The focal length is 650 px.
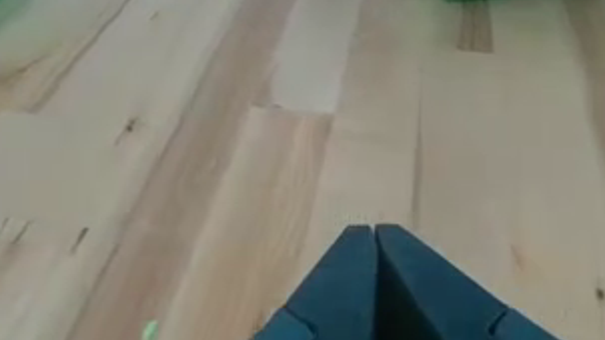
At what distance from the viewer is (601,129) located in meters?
0.337

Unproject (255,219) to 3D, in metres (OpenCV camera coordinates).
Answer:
(-0.021, 0.021, 0.289)

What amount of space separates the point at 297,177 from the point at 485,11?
0.209m

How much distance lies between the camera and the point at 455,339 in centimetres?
6.7

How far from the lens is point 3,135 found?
1.093 feet

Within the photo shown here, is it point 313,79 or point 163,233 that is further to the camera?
point 313,79

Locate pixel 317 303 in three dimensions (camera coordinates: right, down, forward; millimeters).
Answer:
(2, 15, 76)

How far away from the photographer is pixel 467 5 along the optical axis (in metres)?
0.438

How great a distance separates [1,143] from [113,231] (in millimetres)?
92

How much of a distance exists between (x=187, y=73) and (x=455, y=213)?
176 mm

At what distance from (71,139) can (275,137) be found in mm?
103

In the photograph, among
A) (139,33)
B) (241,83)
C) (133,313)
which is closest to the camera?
(133,313)

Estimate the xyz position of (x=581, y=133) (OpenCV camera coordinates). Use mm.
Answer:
(146, -20, 334)

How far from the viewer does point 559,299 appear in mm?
257

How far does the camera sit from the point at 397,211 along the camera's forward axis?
293 millimetres

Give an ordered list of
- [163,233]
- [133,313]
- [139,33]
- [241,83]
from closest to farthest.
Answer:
1. [133,313]
2. [163,233]
3. [241,83]
4. [139,33]

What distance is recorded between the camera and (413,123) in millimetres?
341

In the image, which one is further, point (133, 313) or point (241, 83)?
point (241, 83)

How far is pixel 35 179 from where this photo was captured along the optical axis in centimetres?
30.9

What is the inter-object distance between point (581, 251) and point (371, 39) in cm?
19.1

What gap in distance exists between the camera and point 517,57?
1.277 feet

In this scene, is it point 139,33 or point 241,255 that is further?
point 139,33

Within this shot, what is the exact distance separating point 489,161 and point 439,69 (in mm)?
84
